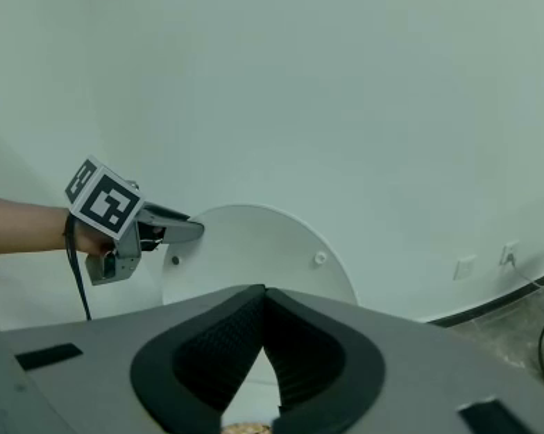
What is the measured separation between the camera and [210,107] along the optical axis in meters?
0.52

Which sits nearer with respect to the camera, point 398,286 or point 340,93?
point 340,93

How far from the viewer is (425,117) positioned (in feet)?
1.46

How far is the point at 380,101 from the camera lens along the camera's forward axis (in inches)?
17.76

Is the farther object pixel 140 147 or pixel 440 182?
pixel 140 147

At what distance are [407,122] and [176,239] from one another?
592mm

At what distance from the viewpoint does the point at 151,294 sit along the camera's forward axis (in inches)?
31.51

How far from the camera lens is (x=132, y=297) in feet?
2.32

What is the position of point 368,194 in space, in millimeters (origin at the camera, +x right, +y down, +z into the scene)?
(270, -57, 555)

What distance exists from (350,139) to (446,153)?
0.29 metres

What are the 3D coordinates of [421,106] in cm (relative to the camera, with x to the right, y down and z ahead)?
(39.7, -28.0, 43.5)

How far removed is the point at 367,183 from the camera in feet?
1.78

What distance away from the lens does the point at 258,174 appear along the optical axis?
0.58 meters

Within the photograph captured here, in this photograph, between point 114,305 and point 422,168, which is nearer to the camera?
point 422,168

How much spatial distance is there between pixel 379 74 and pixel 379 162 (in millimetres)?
234

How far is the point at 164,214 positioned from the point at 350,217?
0.48m

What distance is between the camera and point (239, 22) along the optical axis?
0.41m

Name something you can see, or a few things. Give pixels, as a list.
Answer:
- upright toilet lid (268,250)
